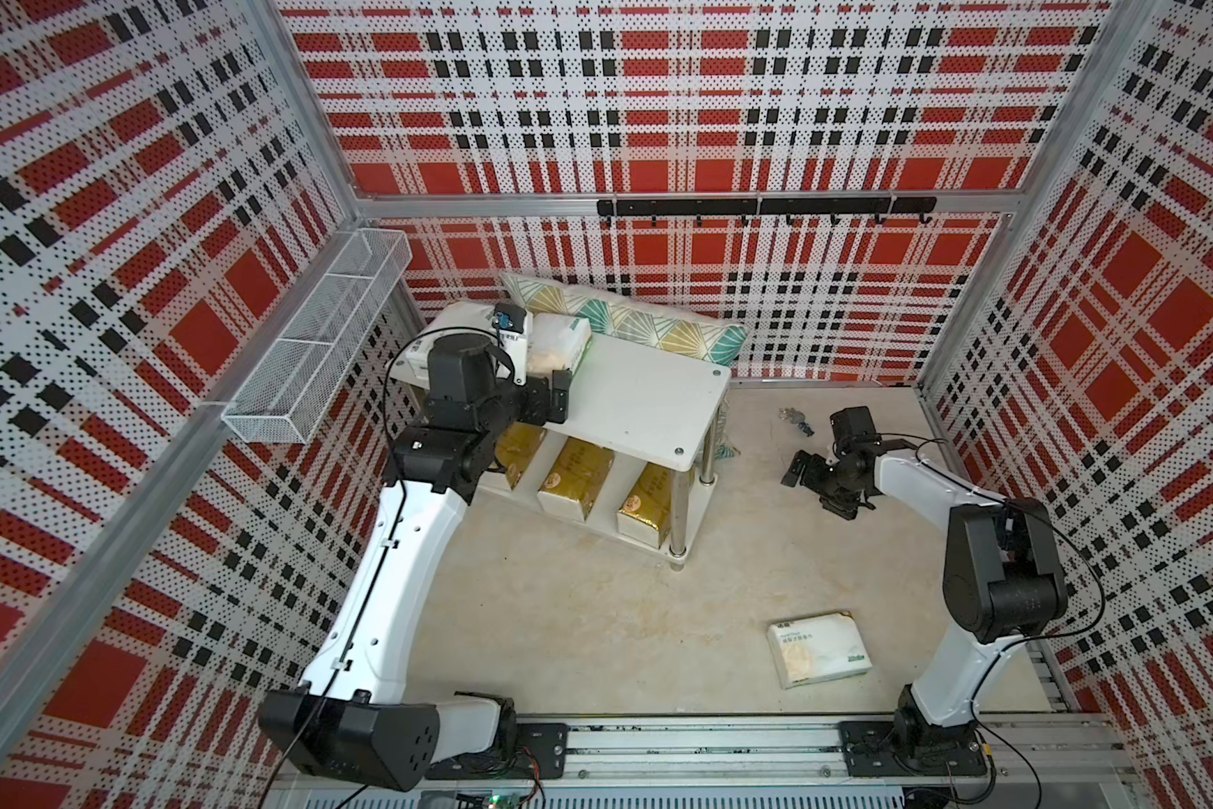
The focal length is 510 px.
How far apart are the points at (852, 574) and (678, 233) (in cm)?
71.7
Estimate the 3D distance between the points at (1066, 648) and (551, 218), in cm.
117.8
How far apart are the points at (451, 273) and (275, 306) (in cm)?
35.8
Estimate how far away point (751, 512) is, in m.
1.009
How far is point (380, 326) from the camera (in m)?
1.031
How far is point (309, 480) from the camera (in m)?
0.816
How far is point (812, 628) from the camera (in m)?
0.817
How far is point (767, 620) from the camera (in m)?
0.880
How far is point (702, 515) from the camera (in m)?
0.949
